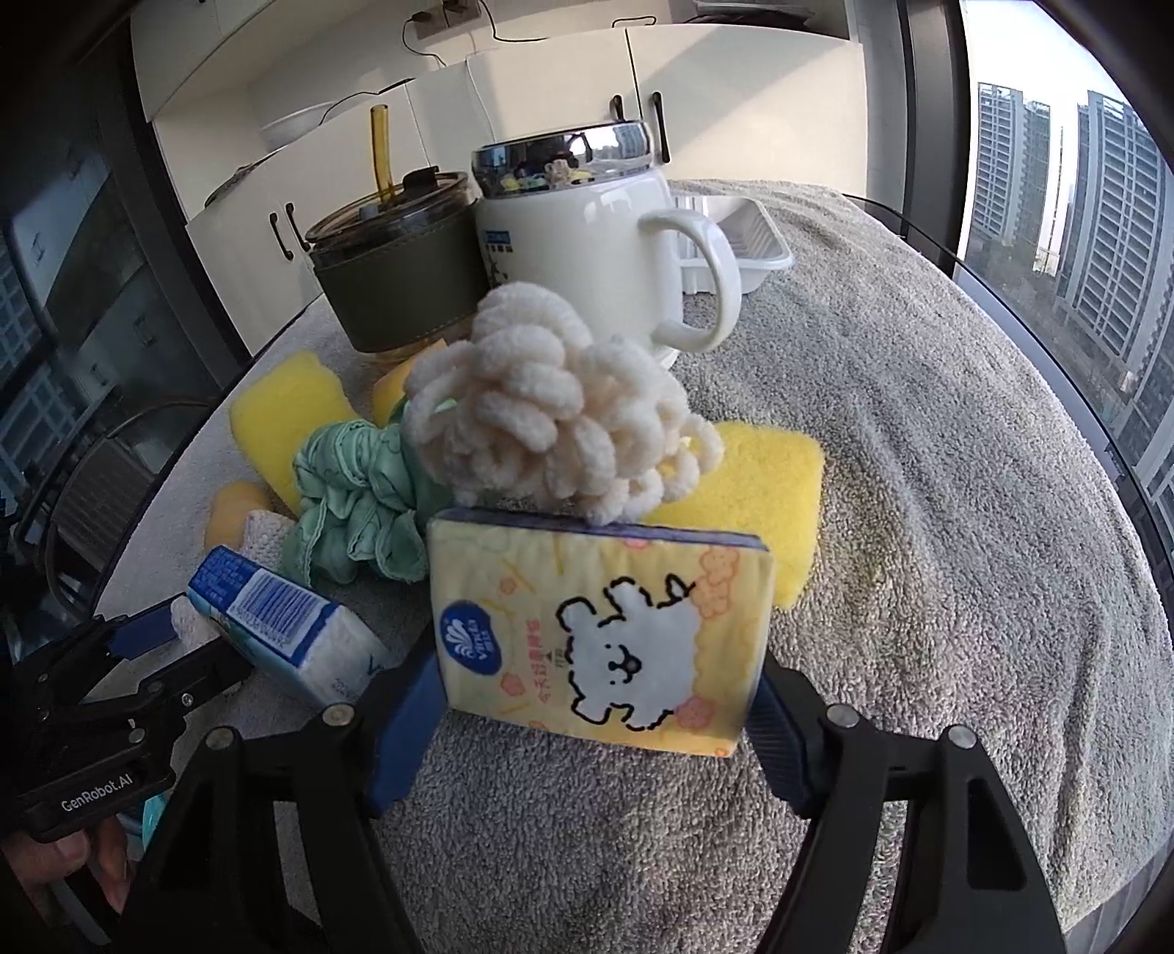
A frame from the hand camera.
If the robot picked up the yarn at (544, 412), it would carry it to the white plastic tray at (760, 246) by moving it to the right in the frame.
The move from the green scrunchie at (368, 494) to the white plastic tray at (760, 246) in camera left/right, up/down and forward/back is 7.5 inches to the right, 7.1 inches up and 5.1 inches forward.
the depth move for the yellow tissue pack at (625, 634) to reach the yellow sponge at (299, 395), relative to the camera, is farther
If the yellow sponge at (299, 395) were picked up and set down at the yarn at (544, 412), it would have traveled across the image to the right.
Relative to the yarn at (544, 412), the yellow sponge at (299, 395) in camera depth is farther.
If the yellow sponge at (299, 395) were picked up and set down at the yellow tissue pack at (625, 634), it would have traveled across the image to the right.
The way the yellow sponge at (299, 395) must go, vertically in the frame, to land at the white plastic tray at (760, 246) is up.
